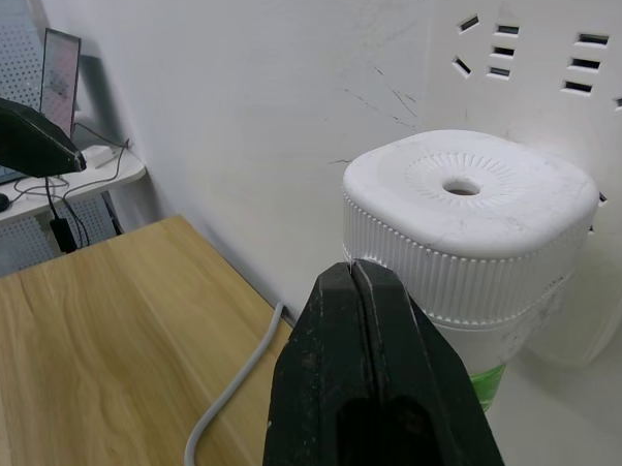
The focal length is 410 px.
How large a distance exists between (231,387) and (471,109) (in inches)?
11.87

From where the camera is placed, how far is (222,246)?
0.555m

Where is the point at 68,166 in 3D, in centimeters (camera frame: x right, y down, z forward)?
(-10.9, -3.0, 18.1)

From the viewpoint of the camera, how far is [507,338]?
3.84 inches

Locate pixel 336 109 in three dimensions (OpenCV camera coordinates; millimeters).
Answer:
(15, -74, 240)

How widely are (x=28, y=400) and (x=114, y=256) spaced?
201 mm

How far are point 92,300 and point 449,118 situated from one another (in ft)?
1.442

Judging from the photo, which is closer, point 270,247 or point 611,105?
point 611,105

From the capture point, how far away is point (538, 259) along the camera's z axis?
0.277ft

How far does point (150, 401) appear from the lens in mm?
342

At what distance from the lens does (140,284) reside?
467 mm

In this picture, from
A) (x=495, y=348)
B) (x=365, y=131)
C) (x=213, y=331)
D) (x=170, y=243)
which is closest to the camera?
(x=495, y=348)

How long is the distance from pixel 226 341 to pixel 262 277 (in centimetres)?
9.8

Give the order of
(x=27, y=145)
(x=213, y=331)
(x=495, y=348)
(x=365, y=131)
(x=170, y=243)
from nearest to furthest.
(x=495, y=348) → (x=27, y=145) → (x=365, y=131) → (x=213, y=331) → (x=170, y=243)

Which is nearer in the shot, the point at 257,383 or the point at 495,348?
the point at 495,348

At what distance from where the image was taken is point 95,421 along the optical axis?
0.330 m

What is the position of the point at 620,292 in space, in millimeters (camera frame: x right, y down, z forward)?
(95, 18, 119)

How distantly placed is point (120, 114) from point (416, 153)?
0.843 meters

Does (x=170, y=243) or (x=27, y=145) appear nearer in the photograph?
(x=27, y=145)

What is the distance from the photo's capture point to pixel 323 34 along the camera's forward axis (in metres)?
0.226

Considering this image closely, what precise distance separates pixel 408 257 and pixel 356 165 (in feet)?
0.104

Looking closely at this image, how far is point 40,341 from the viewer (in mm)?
402

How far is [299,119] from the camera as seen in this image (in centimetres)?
27.8
